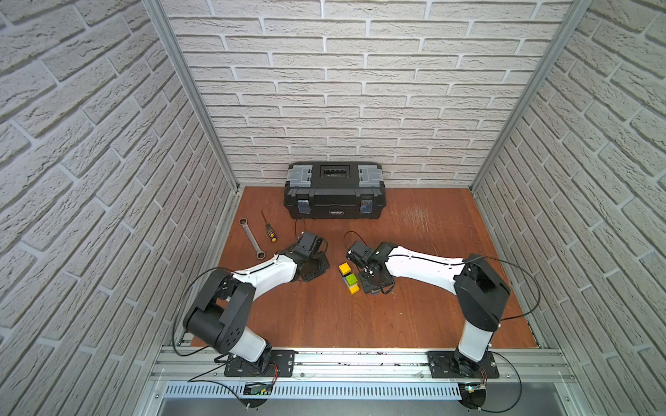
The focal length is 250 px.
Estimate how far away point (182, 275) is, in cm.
87.5
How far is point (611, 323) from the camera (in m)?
0.63
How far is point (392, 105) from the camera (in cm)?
95.5
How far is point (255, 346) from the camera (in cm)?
61.6
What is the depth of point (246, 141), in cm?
108.6
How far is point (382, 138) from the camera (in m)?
1.07
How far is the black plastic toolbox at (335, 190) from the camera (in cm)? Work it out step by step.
Real size: about 24.3 cm
Edge pixels: (335, 161), (335, 219)
Apparent size = 219 - 161 = 58 px
Depth = focal length * real size / apparent size = 250 * 24.3 / 58 = 104.7 cm
